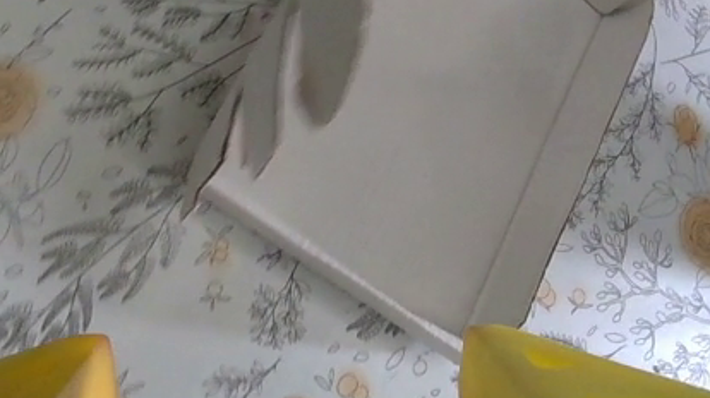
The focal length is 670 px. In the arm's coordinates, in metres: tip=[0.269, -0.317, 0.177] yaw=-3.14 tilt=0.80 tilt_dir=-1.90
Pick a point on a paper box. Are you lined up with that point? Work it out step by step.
Paper box: at (405, 136)
Where the gripper would land if it went straight down: (146, 339)
Offset right in the picture ≈ 0.107 m
Offset up in the picture ≈ 0.082 m
Picture right, in the arm's axes = (cos(yaw), sin(yaw)) = (cos(-3.14), sin(-3.14)) = (-1.000, -0.002)
Picture up, in the arm's axes = (-sin(yaw), cos(yaw)) = (0.002, -1.000)
Move = offset right · picture right + offset up · picture up = 0.107 · (-1.000, -0.002) + 0.082 · (0.002, -1.000) = (-0.107, -0.082) m
Target = tip + move = (0.269, -0.317) + (-0.107, -0.082) = (0.162, -0.399) m
Length of the move = √((-0.107)² + (-0.082)²) = 0.135 m
Lined up (within 0.02 m)? 0.135 ≥ 0.02, so no
